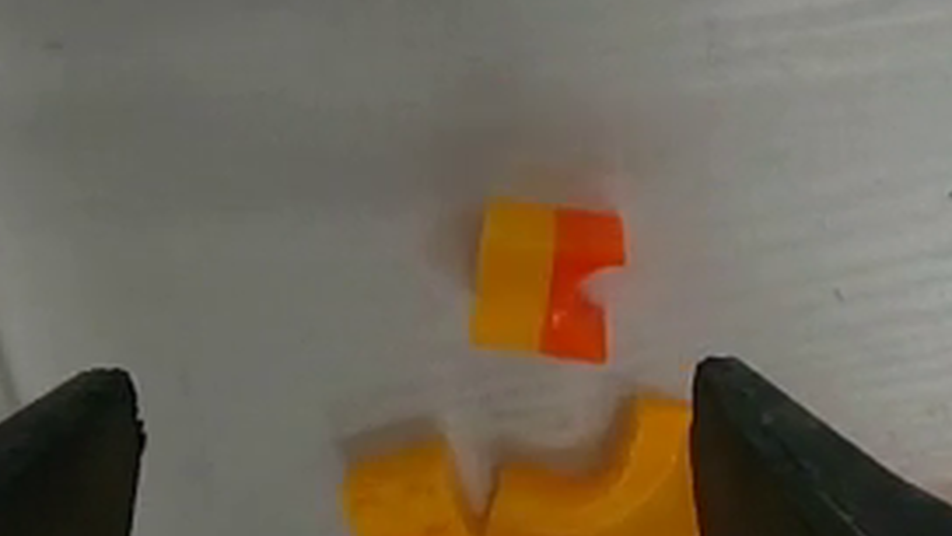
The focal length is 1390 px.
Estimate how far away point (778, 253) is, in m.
0.195
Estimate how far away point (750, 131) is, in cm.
18.9
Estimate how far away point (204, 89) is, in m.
0.190
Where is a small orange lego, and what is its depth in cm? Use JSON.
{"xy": [411, 520], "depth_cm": 20.4}
